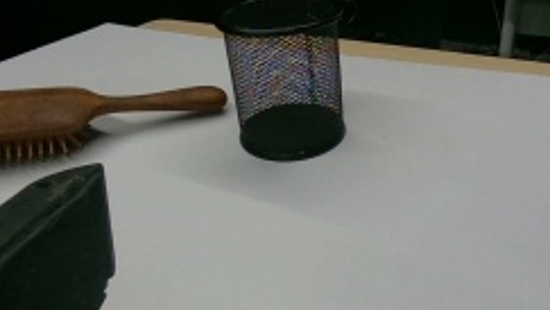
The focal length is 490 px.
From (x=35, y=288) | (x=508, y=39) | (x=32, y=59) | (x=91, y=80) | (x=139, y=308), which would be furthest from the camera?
(x=508, y=39)

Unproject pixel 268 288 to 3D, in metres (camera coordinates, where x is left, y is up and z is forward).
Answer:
(0.003, -0.069, 0.255)

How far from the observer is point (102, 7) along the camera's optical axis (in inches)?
64.57

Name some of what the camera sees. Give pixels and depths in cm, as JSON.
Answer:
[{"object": "cup", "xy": [284, 78], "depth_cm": 32.4}, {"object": "brush", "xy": [35, 121], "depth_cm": 37.7}]

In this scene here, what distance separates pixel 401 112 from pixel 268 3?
0.453 feet

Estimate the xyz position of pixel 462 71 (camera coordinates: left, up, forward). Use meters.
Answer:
(-0.178, 0.079, 0.455)

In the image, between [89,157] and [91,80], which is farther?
[91,80]

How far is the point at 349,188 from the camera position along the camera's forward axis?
1.047ft

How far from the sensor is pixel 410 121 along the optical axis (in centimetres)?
38.6

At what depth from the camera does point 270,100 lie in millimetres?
335

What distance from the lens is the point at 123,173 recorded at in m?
0.369

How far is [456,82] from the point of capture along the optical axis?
1.426 ft

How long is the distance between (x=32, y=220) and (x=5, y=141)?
0.356 metres

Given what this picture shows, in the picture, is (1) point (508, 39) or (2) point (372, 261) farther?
(1) point (508, 39)

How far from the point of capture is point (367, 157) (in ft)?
1.146

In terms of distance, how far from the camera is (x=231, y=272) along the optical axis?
0.269 m

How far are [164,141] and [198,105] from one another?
0.043 m
